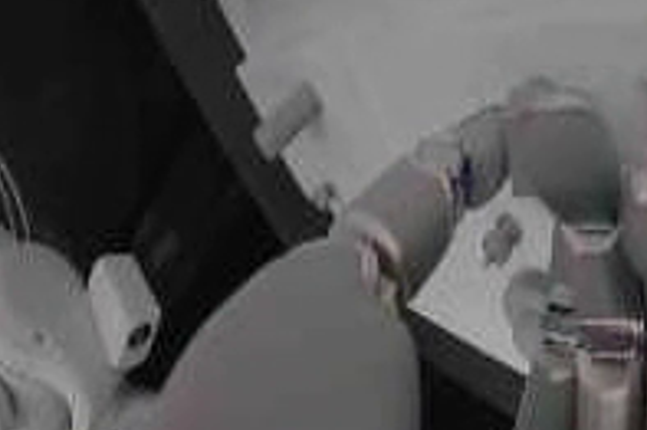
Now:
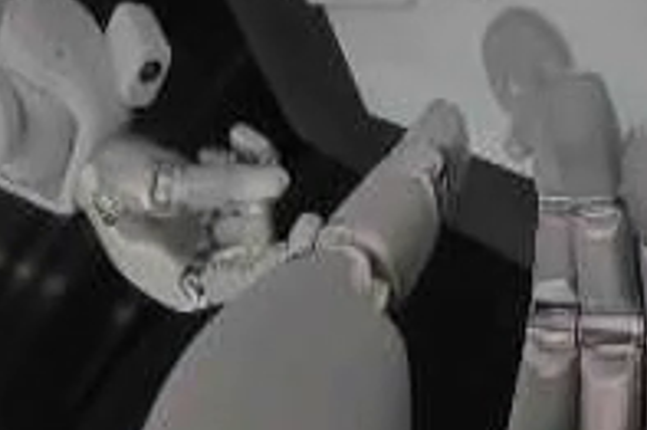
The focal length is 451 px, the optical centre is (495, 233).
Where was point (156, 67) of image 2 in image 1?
[145, 330]
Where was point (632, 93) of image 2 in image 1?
out of view
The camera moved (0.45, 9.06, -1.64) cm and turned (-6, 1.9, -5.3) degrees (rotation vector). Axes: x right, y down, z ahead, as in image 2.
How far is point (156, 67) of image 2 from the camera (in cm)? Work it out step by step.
Same point in image 1: (145, 330)
Lens distortion: too large to triangulate
Depth ≈ 23.4 cm
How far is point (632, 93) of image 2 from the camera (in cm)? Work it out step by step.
Same point in image 1: out of view, so can't triangulate
Depth ≈ 21.4 cm
